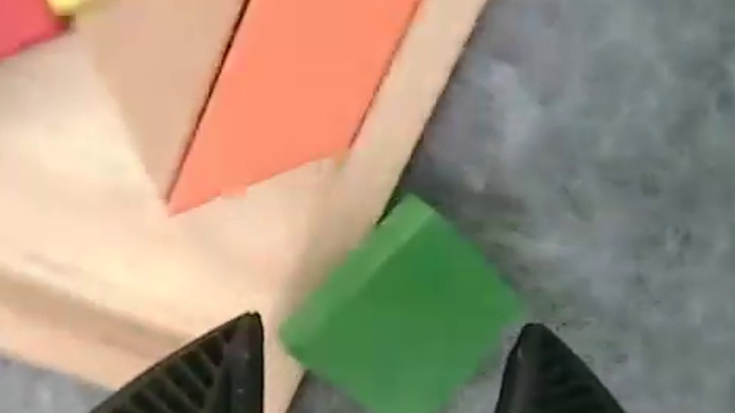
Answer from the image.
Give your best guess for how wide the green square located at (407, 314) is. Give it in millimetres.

Close to 35 mm.

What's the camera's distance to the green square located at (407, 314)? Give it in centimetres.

That's 13.3 cm.

